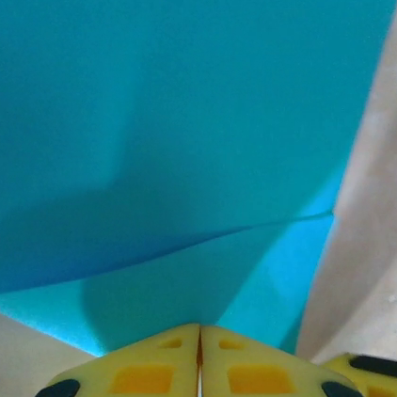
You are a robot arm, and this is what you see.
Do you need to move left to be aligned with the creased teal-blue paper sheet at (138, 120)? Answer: Yes.
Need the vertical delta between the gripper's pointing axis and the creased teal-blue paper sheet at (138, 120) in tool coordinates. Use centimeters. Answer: 5.6 centimeters up.
